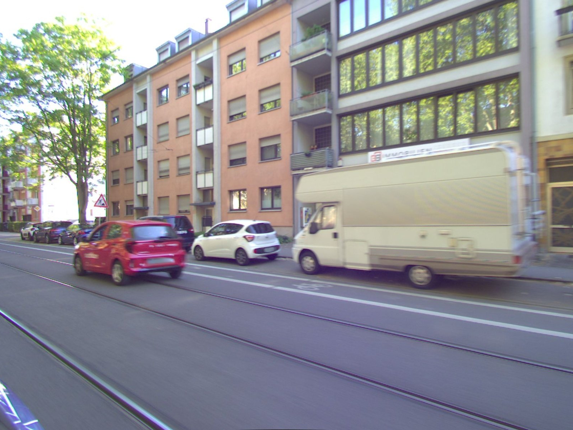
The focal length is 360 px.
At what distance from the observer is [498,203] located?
6.76 m

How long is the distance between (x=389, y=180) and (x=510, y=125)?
825 cm

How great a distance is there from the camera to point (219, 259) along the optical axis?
1278 centimetres

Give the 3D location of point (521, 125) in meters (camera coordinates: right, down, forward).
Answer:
(8.36, -3.09, 12.76)

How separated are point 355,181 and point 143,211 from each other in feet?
80.1

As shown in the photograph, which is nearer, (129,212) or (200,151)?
(200,151)

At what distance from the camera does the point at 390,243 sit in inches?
325

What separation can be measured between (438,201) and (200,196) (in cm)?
2018

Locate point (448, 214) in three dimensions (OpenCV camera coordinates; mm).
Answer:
(3339, -10, 7371)

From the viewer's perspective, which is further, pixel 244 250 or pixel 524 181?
pixel 244 250

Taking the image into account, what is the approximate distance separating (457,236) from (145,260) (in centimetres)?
643

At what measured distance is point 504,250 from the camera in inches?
264

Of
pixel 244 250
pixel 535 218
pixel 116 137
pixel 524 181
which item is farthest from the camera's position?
pixel 116 137

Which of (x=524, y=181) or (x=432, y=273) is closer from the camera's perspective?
(x=524, y=181)

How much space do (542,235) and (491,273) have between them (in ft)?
4.01

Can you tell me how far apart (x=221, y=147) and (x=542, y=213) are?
19.5 m

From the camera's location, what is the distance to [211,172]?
23.9m

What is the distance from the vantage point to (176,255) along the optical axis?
26.2 feet

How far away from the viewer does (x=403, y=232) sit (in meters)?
8.03

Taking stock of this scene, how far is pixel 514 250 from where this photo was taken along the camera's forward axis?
21.7 feet

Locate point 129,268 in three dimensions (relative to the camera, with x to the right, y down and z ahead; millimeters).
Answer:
(-3335, 1106, 7557)

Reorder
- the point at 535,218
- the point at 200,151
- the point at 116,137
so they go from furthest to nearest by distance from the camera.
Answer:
the point at 116,137
the point at 200,151
the point at 535,218

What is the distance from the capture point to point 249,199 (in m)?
21.8
